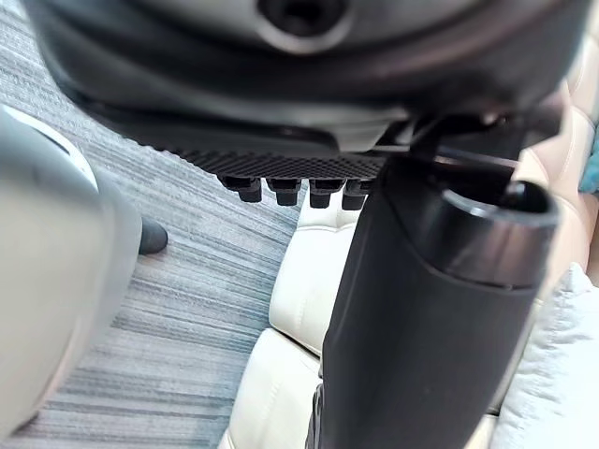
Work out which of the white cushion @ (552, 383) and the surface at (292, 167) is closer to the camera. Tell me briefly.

It's the surface at (292, 167).

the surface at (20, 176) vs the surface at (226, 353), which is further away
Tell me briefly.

The surface at (226, 353) is the more distant one.

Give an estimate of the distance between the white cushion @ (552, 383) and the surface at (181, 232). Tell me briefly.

Around 27 in.

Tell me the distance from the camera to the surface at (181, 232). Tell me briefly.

Close to 22 in.

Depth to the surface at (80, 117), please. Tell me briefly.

About 18 in from the camera.

